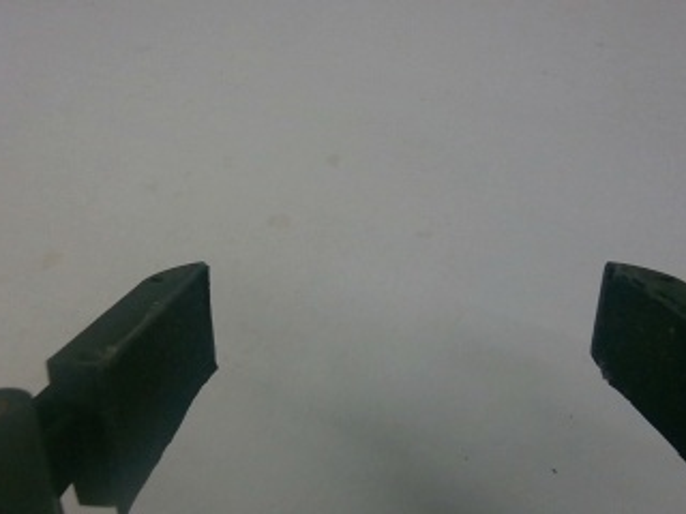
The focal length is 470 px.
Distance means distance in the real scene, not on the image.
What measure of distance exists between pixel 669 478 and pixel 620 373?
62mm

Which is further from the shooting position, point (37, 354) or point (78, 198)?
point (78, 198)

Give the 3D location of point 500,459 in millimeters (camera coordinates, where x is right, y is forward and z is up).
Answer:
(43, 125, -55)

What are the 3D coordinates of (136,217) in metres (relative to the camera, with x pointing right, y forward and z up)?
(-0.085, 0.194, 0.016)

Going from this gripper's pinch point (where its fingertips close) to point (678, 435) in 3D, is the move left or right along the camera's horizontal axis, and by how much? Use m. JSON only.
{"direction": "right", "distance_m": 0.041}

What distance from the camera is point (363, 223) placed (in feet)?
0.603

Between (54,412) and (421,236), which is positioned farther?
(421,236)

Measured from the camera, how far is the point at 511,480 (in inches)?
4.78

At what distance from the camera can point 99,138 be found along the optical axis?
0.235 metres

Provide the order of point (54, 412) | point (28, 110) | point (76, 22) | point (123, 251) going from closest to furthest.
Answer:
point (54, 412), point (123, 251), point (28, 110), point (76, 22)

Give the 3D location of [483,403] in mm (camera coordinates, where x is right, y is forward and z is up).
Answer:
(41, 135, -43)

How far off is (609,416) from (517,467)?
3.2 centimetres

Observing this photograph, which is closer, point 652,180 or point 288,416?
point 288,416

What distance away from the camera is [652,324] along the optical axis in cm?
7.6

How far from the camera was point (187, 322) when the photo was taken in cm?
8.6

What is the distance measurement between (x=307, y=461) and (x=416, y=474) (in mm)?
30

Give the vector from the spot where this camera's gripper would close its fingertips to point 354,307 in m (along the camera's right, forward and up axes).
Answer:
(-0.009, 0.046, -0.011)

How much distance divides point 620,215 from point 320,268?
0.392 feet

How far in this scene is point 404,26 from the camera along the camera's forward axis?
292 millimetres

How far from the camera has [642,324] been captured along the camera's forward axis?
7.9cm

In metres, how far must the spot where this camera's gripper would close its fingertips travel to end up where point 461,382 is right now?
0.048

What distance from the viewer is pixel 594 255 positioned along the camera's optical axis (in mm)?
167

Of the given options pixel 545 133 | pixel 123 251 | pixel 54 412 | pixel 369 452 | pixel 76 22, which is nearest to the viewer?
pixel 54 412

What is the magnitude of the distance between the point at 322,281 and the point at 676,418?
11.3cm

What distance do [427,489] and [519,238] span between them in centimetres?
9.7

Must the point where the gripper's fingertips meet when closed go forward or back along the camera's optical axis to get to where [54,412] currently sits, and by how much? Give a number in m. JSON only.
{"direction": "back", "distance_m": 0.049}

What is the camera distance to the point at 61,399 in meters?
0.063
